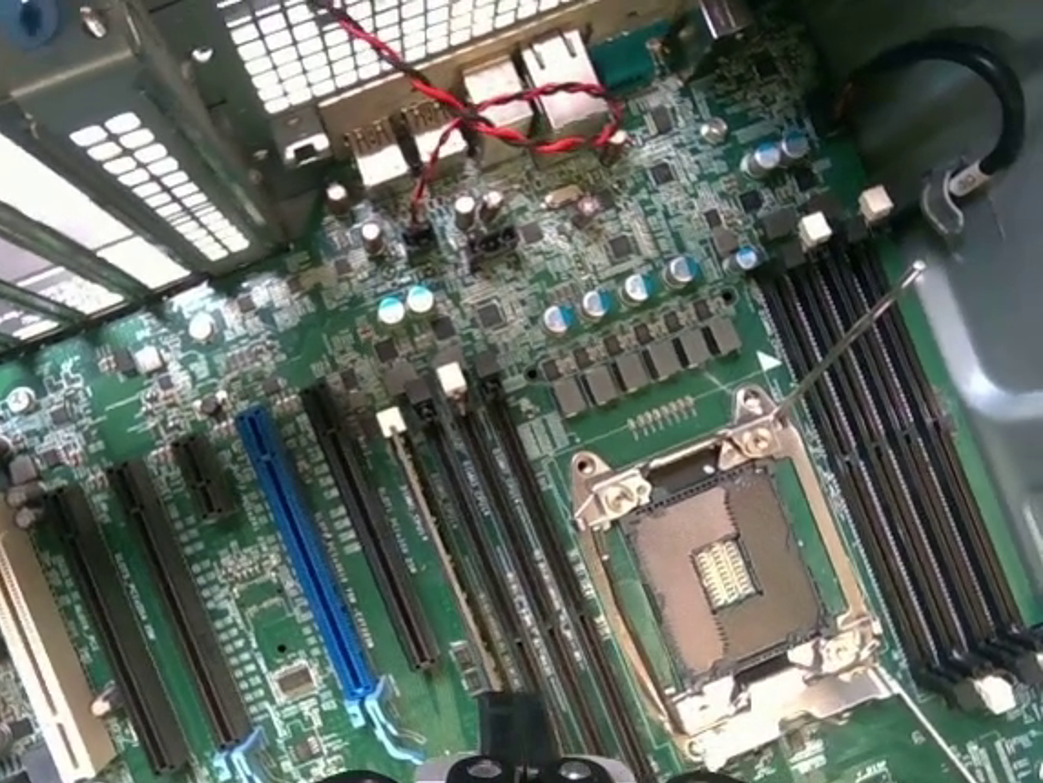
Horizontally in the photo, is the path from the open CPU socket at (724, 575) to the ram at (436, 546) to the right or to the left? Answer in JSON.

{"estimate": "left"}

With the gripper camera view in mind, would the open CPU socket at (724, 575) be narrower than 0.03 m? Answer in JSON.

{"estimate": false}

